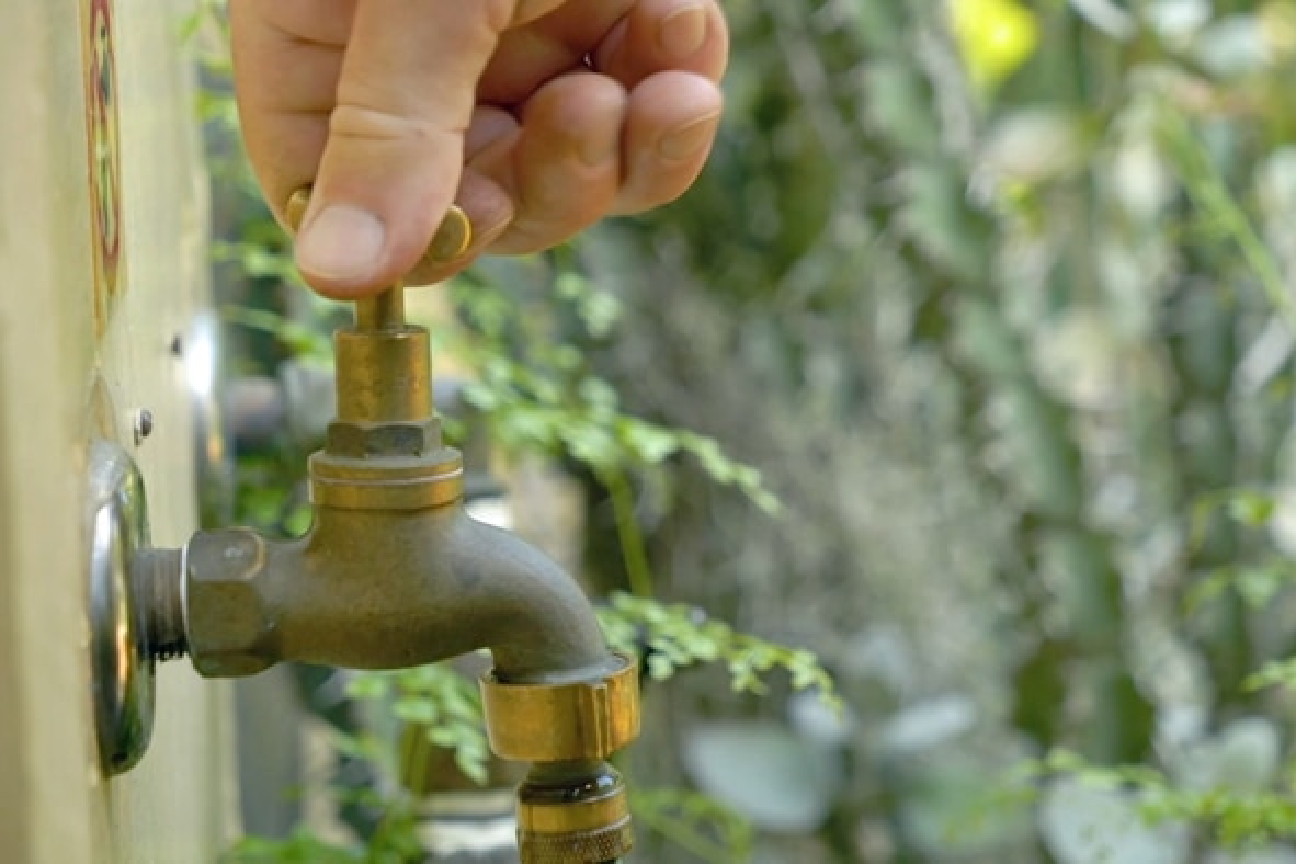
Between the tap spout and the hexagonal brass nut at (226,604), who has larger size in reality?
tap spout
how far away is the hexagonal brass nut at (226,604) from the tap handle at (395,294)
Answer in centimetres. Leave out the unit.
6.4
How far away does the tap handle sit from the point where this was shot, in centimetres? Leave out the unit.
58.6
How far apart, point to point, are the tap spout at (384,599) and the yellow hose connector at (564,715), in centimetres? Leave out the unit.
4.7
